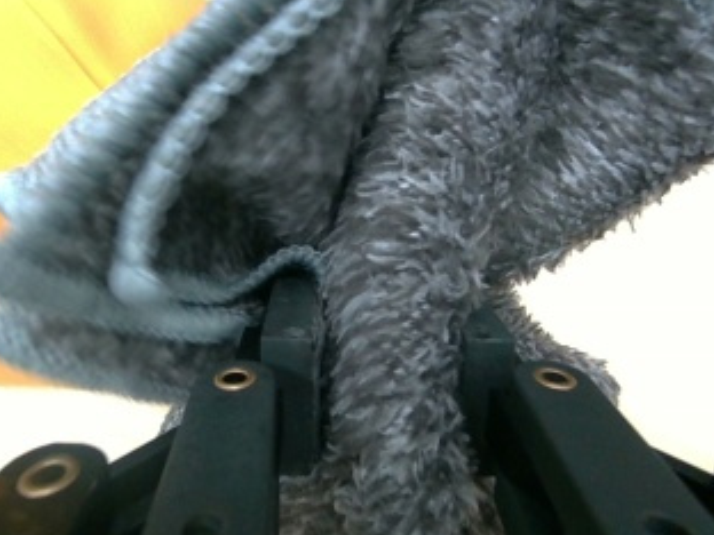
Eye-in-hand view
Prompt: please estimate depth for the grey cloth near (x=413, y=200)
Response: 8.1cm

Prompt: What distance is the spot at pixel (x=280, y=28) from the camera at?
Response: 7.1cm

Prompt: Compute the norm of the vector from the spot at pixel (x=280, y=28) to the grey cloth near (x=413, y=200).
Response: 3.3cm

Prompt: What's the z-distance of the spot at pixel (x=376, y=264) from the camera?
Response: 8.0cm

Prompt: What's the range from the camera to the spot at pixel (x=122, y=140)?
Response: 6.8cm

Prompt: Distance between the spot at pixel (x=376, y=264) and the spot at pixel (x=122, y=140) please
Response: 4.2cm

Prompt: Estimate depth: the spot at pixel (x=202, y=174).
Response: 7.7cm

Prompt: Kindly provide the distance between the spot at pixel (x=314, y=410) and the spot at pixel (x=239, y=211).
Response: 3.5cm

